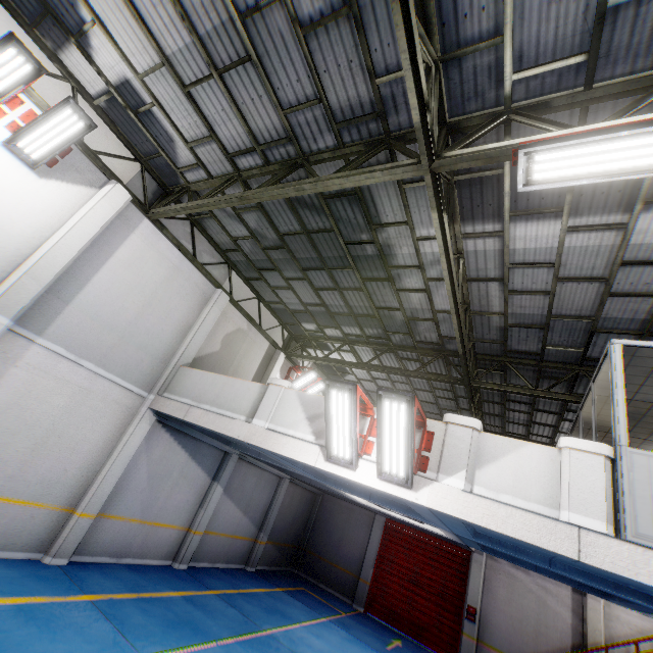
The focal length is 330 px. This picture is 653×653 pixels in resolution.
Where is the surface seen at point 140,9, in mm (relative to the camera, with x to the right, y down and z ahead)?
(-3208, -5458, 5625)

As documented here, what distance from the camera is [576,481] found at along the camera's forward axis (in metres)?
4.55

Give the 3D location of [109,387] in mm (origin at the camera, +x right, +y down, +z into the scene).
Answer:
(-5572, 1560, 8391)

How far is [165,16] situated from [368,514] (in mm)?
18919

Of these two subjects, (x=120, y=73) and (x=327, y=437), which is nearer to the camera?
(x=327, y=437)

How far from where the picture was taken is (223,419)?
773 centimetres

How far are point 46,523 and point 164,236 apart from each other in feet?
24.8

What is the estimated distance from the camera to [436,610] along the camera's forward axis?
1344cm

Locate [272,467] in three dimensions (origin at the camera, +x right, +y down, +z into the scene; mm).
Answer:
(-2278, 6009, 13883)

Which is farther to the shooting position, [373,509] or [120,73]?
[373,509]

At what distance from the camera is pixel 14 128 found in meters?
6.52

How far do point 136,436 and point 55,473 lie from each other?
176 centimetres

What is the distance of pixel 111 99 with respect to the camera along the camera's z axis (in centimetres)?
744

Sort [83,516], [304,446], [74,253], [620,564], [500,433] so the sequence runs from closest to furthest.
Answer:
[620,564]
[304,446]
[74,253]
[83,516]
[500,433]

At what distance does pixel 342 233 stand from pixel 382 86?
3487mm

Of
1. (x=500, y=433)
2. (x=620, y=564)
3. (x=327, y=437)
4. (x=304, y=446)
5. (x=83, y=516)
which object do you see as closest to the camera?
(x=620, y=564)

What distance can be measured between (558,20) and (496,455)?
5962 millimetres

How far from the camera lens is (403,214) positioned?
727 centimetres

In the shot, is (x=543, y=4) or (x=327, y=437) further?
(x=327, y=437)

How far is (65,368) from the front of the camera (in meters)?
7.55

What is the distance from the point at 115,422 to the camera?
8.58m

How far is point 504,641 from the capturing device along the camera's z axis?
1217 centimetres

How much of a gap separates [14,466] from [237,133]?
852 cm
